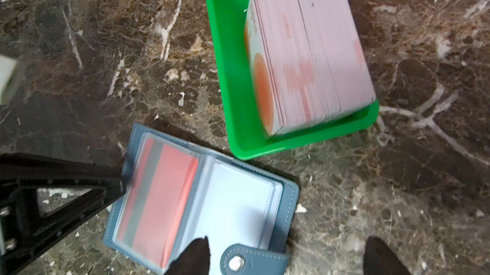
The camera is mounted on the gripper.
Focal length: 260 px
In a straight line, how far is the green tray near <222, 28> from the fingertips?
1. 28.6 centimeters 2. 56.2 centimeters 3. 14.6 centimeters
3
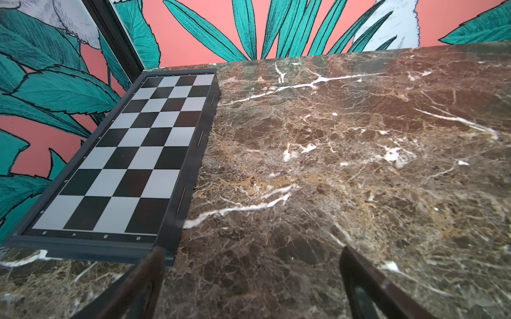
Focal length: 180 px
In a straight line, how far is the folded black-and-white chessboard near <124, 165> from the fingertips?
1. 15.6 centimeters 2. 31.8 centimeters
1
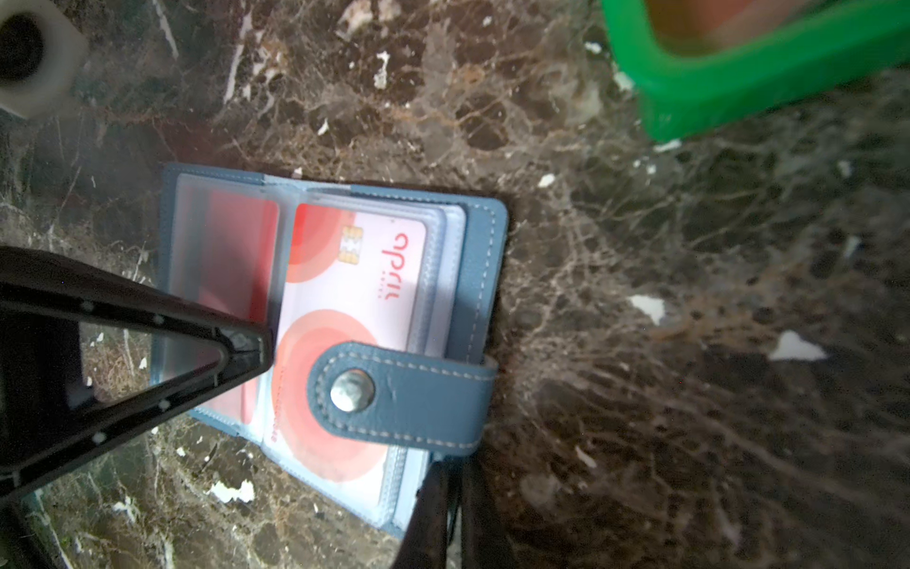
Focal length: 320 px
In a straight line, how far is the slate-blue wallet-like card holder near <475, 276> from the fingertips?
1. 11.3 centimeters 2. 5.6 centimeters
2
